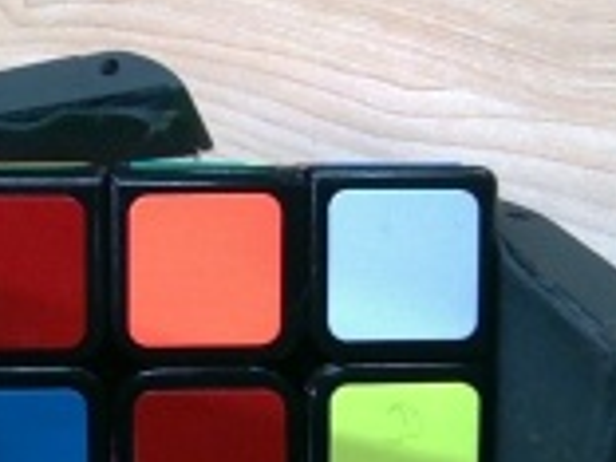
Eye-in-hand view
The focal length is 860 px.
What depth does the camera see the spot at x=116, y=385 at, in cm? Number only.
8.3

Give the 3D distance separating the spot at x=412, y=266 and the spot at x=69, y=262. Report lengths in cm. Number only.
3.4

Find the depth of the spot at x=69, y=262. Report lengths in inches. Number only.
3.2

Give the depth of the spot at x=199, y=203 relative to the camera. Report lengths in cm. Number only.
8.6

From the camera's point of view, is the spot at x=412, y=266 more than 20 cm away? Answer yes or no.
No

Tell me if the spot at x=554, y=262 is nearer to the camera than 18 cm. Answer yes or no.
Yes

